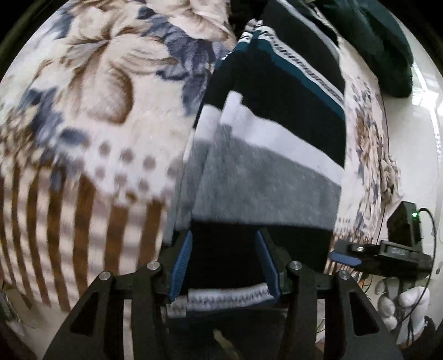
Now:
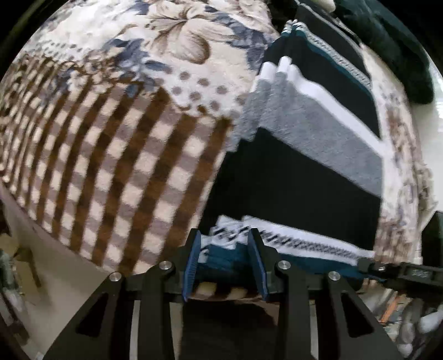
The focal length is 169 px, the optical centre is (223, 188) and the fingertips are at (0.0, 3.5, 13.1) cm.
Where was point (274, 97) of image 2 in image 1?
[212, 167]
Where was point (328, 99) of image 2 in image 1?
[285, 139]
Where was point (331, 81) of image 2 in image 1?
[294, 111]
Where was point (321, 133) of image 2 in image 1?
[270, 188]
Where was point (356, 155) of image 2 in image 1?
[310, 195]
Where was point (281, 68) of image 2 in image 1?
[225, 117]
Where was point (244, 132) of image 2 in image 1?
[178, 222]
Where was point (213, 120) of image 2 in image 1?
[145, 204]
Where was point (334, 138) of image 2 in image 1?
[285, 187]
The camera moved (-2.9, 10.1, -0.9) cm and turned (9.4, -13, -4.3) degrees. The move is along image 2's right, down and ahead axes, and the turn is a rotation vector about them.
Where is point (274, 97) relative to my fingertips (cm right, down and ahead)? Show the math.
Match in image 1: (212, 167)
Lens distortion: too large to triangulate
Estimated depth: about 15.6 cm
Right of the camera: about 5.4 cm
Down from the camera: about -9.7 cm
Offset = (right, down, depth) - fingertips = (5.4, -9.7, 15.6) - (0.0, 3.5, 13.1) = (5.4, -13.2, 2.5) cm
Between the fingers? no
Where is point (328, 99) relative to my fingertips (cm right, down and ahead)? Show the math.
Match in image 1: (285, 139)
Lens distortion: too large to triangulate
Estimated depth: about 17.6 cm
Right of the camera: about 14.5 cm
Down from the camera: about -12.2 cm
Offset = (right, down, depth) - fingertips = (14.5, -12.2, 17.6) - (0.0, 3.5, 13.1) = (14.5, -15.7, 4.5) cm
Between the fingers? no
